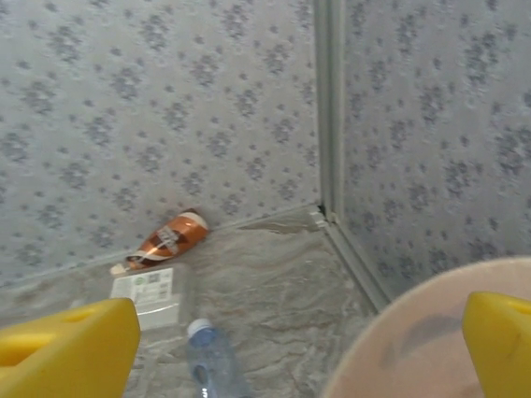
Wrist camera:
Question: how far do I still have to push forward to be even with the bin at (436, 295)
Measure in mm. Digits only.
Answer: 76

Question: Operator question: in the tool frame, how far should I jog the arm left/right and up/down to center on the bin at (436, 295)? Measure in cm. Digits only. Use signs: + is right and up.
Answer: (+7.3, -6.7)

